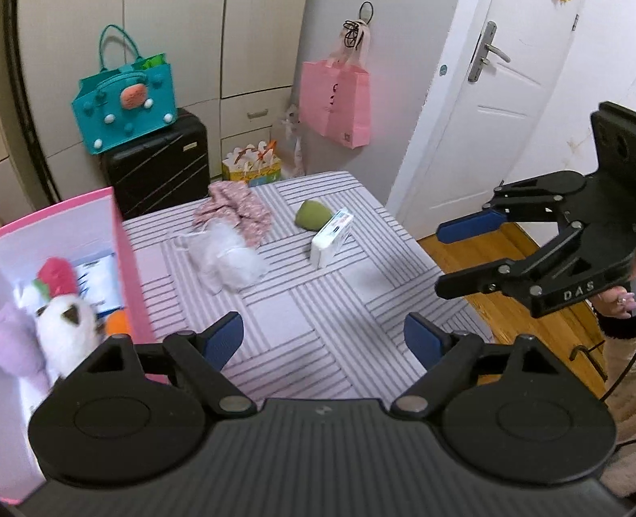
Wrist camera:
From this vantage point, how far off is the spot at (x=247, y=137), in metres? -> The distance from the camera to the spot at (x=247, y=137) is 1.240 metres.
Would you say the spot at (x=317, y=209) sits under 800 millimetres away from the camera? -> yes
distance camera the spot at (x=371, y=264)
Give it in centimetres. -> From the lens, the spot at (x=371, y=264) is about 40.9 centimetres away.
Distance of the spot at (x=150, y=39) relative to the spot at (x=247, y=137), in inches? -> The real-world distance between the spot at (x=247, y=137) and the spot at (x=150, y=39) is approximately 25.4 inches.
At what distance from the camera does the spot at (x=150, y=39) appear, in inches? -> Measured from the camera, the spot at (x=150, y=39) is 25.6 inches away.
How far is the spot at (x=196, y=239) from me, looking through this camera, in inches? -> From the lens, the spot at (x=196, y=239) is about 12.8 inches away.
